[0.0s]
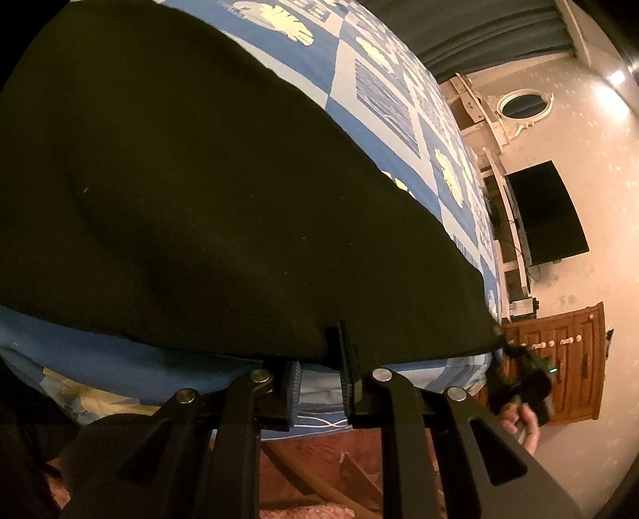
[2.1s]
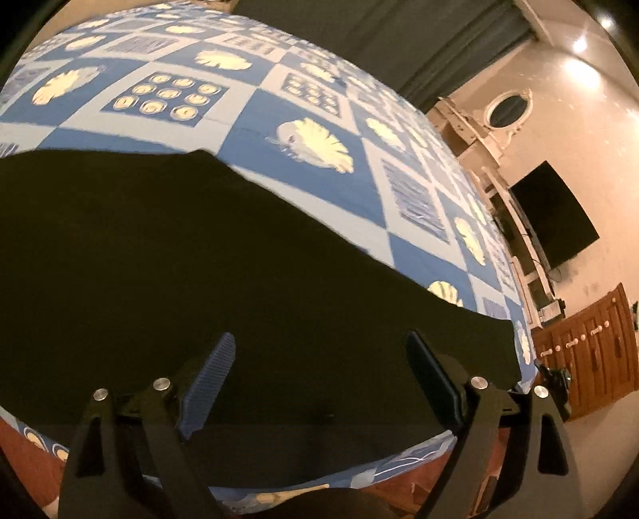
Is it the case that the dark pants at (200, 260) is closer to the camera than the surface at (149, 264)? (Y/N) N
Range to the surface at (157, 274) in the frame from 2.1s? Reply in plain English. Looks like 12.5 cm.
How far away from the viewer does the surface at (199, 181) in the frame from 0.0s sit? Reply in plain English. Close to 9.9 cm.
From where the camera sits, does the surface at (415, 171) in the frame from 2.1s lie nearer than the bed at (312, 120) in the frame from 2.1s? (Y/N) N
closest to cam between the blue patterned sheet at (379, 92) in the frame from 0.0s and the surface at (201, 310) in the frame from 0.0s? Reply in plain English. Should be the surface at (201, 310) in the frame from 0.0s.
